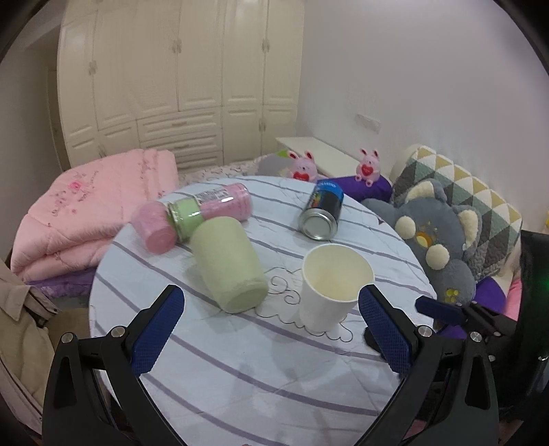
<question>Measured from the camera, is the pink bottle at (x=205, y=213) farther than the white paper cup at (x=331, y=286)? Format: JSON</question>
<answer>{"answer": true}</answer>
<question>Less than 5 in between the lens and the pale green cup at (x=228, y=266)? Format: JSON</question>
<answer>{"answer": false}</answer>
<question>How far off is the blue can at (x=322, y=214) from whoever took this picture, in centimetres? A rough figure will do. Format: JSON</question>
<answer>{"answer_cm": 32}</answer>
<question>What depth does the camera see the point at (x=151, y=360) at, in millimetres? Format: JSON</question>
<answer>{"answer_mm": 64}</answer>
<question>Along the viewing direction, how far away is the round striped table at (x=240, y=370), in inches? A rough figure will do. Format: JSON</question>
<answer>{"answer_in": 7}</answer>
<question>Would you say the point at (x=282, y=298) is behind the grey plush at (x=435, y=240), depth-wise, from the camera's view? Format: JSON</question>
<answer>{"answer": false}</answer>
